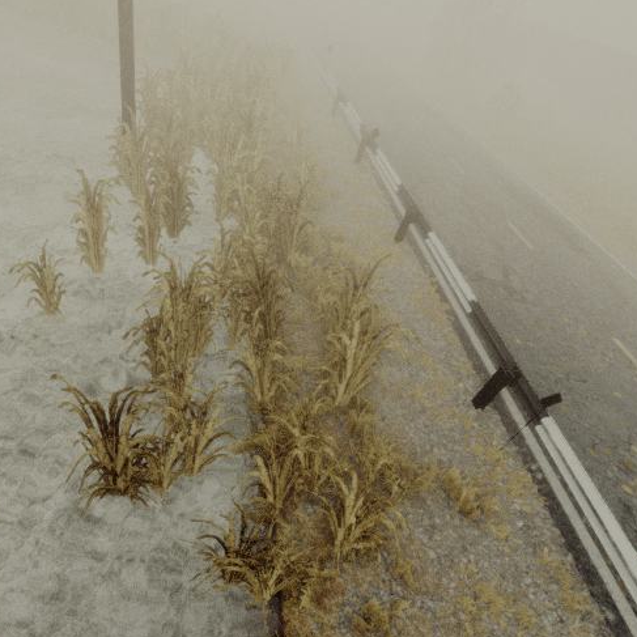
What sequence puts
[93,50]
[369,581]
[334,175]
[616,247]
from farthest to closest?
[93,50] → [616,247] → [334,175] → [369,581]

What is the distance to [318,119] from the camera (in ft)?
56.1

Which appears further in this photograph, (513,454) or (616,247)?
(616,247)

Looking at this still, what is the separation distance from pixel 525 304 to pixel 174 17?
63.4 feet

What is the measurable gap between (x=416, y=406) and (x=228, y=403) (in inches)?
114

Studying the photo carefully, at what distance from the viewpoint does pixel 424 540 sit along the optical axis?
4932 mm

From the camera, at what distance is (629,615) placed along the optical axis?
15.8ft

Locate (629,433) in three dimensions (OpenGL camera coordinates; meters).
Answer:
(5.11, -1.91, -7.14)

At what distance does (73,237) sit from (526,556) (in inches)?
349

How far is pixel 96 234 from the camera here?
6.65m

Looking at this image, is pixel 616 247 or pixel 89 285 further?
pixel 616 247

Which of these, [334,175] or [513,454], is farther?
[334,175]

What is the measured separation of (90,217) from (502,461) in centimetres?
718

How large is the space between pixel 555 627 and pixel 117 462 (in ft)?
16.5

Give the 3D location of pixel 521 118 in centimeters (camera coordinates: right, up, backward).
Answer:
(1320, 1308, -2860)

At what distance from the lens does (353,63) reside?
1117 inches

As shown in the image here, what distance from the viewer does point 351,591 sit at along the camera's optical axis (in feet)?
14.1

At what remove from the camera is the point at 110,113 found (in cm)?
1265

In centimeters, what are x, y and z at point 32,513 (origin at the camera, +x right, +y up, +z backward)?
(-305, -208, -423)

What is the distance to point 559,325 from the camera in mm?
9227

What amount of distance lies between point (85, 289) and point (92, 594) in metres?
4.67

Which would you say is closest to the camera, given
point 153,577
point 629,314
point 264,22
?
point 153,577

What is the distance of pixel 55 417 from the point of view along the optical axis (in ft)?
16.6
